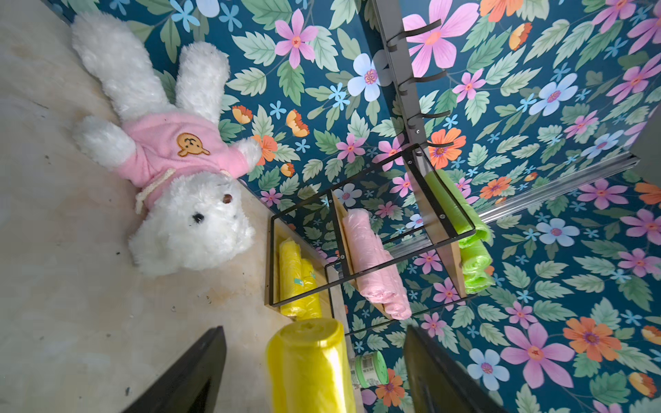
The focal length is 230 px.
After a top-bottom mirror of this image, would the white plush bunny sit in the left or right half? Answer: left
In a nearest-first ordering of the yellow roll at (x=290, y=250) and the white plush bunny by distance from the camera, would placing the white plush bunny second be correct or wrong? Answer: wrong
If depth keying removed only the more distant of the yellow roll at (x=290, y=250) and the white plush bunny, would the white plush bunny stay in the picture? Answer: yes
With 12 o'clock as straight ahead, which is closer to the direction of the white plush bunny for a viewer at the camera looking where it looks: 3 o'clock or 9 o'clock? Answer: 9 o'clock
If you slide a sheet of paper up over the printed photo from its bottom edge, which of the yellow roll at (x=290, y=250) or the white plush bunny gets hidden first? Answer: the yellow roll
